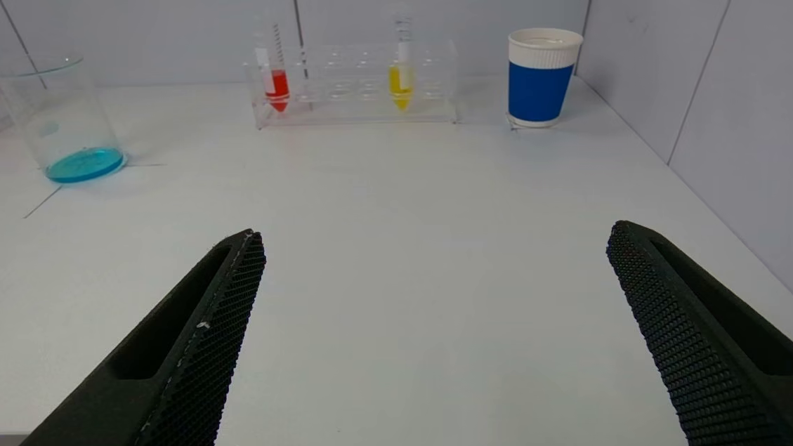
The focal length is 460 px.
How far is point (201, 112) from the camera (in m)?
0.58
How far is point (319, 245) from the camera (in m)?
0.35
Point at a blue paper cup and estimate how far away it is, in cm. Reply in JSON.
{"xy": [542, 46], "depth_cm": 45.7}
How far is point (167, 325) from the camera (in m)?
0.09
